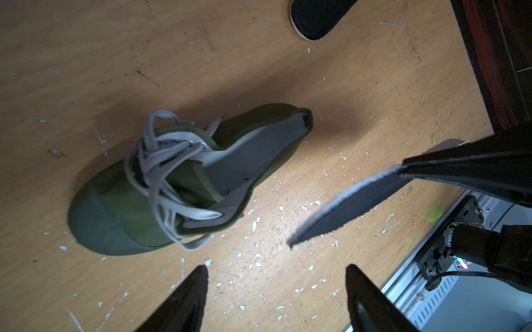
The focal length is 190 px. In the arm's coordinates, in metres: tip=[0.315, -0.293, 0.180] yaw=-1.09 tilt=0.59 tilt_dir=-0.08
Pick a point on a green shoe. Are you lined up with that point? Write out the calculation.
Green shoe: pixel (172, 194)
Going straight down, the gripper lands at: (230, 210)
Gap right in the image: about -0.058 m
Gap up in the image: about 0.031 m
Image right, in the arm's axes = (cos(yaw), sin(yaw)) = (cos(-1.09), sin(-1.09)) = (0.462, -0.887)
Image up, in the arm's axes = (-sin(yaw), cos(yaw)) = (0.887, 0.462)
Move = gap right * image right + gap up * image up = -0.058 * (0.462, -0.887) + 0.031 * (0.887, 0.462) = (0.001, 0.066) m
Goal = tip + move = (0.315, -0.293) + (0.001, 0.066) = (0.316, -0.227) m
Distance to move = sqrt(0.001^2 + 0.066^2) = 0.066 m
Lined up (within 0.02 m)? 0.066 >= 0.02, so no
